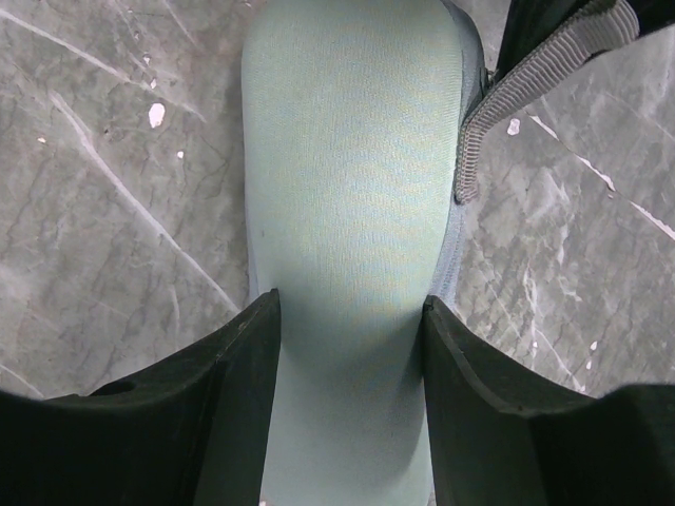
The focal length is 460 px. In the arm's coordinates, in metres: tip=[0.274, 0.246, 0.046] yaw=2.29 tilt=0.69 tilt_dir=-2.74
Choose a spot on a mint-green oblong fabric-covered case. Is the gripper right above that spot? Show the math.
Mint-green oblong fabric-covered case: pixel (346, 190)
Spot straight below the gripper: (350, 308)
Gap right in the picture ≈ -0.004 m
Gap up in the picture ≈ 0.039 m
Picture right, in the arm's axes = (cos(yaw), sin(yaw)) = (cos(2.29), sin(2.29)) = (-0.659, 0.752)
Picture up, in the arm's axes = (-sin(yaw), cos(yaw)) = (-0.752, -0.659)
Move = gap right * picture right + gap up * picture up = -0.004 * (-0.659, 0.752) + 0.039 * (-0.752, -0.659) = (-0.027, -0.029) m
New position = tip + move = (0.274, 0.246) + (-0.027, -0.029) = (0.247, 0.217) m
Distance to move = sqrt((-0.027)^2 + (-0.029)^2) = 0.040 m
Lined up (within 0.02 m)? 0.040 >= 0.02, so no
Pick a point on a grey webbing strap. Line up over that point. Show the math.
Grey webbing strap: pixel (535, 74)
Spot straight below the gripper: (350, 308)
Gap right in the picture ≈ 0.051 m
Gap up in the picture ≈ 0.071 m
Picture right, in the arm's axes = (cos(yaw), sin(yaw)) = (cos(2.29), sin(2.29)) = (-0.659, 0.752)
Picture up, in the arm's axes = (-sin(yaw), cos(yaw)) = (-0.752, -0.659)
Move = gap right * picture right + gap up * picture up = 0.051 * (-0.659, 0.752) + 0.071 * (-0.752, -0.659) = (-0.087, -0.008) m
New position = tip + move = (0.274, 0.246) + (-0.087, -0.008) = (0.187, 0.238) m
Distance to move = sqrt((-0.087)^2 + (-0.008)^2) = 0.087 m
Lined up already (within 0.02 m)? 0.087 >= 0.02, so no
